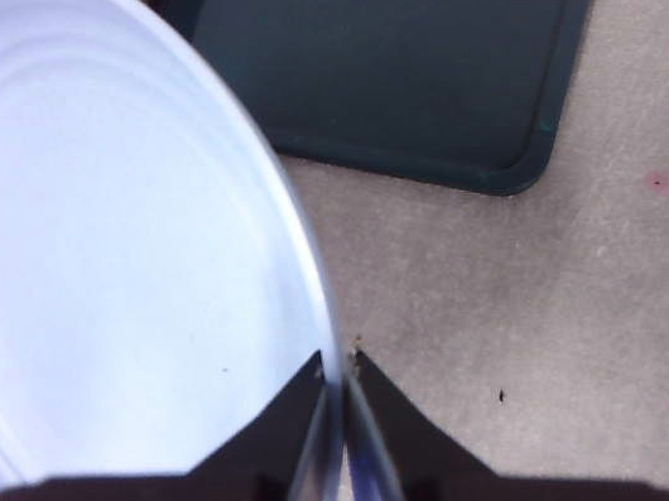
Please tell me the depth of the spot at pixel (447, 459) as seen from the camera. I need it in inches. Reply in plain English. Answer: The camera is 3.3 in from the spot at pixel (447, 459).
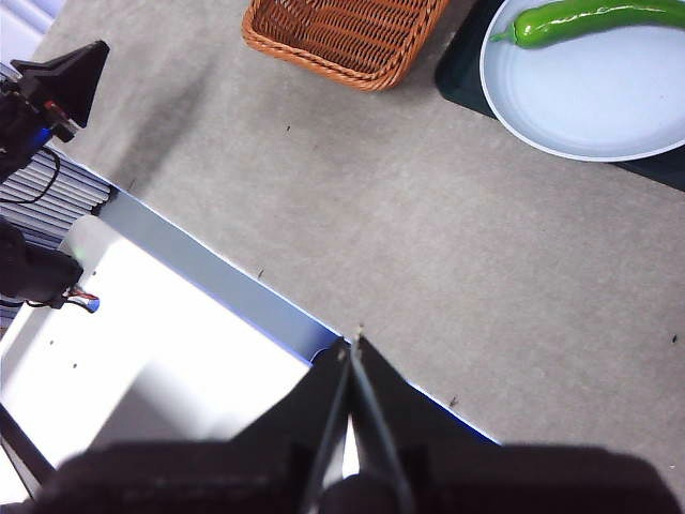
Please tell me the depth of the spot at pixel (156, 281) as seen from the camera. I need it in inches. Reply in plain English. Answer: The camera is 21.0 in from the spot at pixel (156, 281).
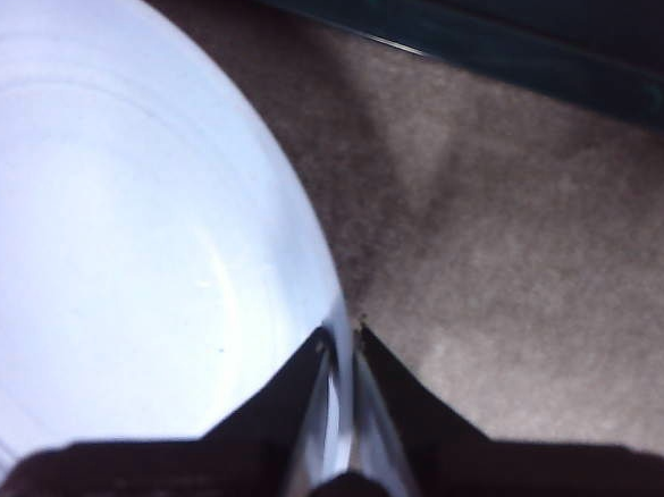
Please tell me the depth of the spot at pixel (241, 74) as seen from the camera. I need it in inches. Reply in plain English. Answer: The camera is 5.1 in from the spot at pixel (241, 74).
